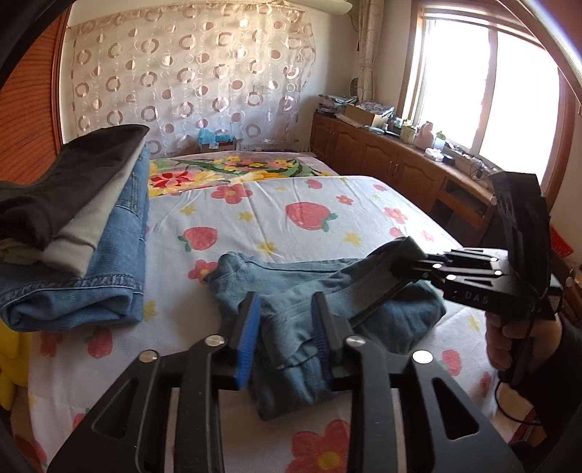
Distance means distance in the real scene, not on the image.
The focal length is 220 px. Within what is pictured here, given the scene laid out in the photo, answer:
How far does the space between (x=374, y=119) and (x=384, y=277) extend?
179.5 centimetres

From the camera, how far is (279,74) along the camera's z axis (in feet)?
5.205

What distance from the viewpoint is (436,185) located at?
1.125 meters

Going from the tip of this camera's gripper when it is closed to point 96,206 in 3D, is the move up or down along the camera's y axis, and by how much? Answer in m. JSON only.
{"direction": "up", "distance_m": 0.067}

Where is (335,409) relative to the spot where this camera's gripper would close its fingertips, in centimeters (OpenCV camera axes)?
(3.9, 9.2, 0.7)

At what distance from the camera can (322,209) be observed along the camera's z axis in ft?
1.175

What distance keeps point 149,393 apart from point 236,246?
22.4 cm

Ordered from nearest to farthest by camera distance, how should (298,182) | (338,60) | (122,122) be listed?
(298,182)
(122,122)
(338,60)

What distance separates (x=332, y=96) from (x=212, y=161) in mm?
1440

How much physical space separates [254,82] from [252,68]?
5.23 inches

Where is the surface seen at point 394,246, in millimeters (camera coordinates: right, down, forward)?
(101, 1, 192)

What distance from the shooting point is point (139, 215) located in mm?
191

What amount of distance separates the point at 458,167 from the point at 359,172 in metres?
0.816

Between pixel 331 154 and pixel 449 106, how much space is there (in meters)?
1.212

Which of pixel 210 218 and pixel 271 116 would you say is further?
pixel 271 116

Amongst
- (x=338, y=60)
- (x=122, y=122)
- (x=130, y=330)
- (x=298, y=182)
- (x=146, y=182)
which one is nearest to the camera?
(x=130, y=330)

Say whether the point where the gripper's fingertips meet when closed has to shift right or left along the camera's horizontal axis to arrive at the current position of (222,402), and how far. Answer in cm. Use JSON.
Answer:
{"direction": "left", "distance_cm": 4.7}

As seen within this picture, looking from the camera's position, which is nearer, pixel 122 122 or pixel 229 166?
pixel 229 166

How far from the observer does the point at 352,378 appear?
65 mm

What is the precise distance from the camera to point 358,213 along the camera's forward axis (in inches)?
14.50

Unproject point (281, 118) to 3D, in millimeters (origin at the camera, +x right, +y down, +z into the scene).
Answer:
(-37, -1198, 1876)

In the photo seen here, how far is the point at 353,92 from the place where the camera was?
1.821 meters

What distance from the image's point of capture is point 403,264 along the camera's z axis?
18.1 centimetres

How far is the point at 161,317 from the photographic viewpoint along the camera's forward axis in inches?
7.08

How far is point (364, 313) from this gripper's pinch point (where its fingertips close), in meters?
0.084

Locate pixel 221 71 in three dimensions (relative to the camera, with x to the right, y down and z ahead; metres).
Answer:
(-0.530, -1.453, 1.405)

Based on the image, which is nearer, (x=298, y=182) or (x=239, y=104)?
(x=298, y=182)
